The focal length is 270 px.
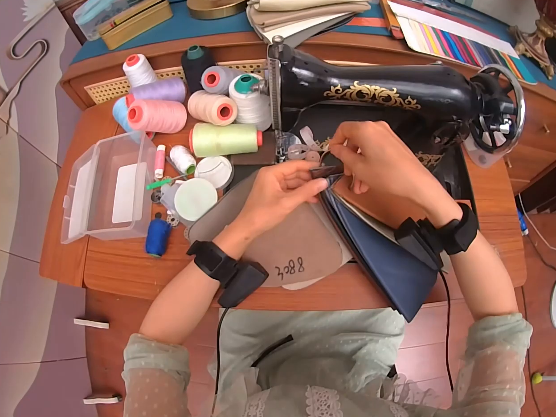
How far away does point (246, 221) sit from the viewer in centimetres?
32.1

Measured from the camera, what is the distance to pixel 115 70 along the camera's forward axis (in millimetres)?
457

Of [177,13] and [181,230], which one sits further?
[177,13]

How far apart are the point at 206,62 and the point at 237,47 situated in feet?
0.244

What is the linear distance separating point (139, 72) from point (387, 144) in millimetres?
430

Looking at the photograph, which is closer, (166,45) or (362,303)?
(362,303)

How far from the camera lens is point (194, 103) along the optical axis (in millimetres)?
412

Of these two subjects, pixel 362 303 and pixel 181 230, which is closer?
pixel 362 303

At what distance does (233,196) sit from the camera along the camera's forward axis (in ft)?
1.296

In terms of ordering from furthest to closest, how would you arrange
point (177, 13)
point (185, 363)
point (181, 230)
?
point (177, 13) > point (181, 230) > point (185, 363)

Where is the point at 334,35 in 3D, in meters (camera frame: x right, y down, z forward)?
(0.098, -0.295, 0.395)

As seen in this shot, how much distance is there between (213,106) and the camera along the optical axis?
1.212 feet

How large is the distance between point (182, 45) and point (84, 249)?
40.4 centimetres

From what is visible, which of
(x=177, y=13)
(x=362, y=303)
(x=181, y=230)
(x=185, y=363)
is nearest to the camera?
(x=185, y=363)

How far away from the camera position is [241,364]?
51.4 centimetres

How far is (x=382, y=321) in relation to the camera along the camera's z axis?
553 millimetres

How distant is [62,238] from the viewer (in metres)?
0.383

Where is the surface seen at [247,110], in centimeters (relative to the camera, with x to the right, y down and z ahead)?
(-4.5, -15.0, 39.8)

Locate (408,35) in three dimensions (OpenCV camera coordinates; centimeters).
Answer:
(23.9, -31.2, 38.1)

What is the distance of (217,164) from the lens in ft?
1.401

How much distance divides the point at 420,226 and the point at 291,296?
0.188 meters

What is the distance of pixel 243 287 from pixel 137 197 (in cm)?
23.2

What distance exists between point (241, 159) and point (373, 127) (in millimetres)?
238
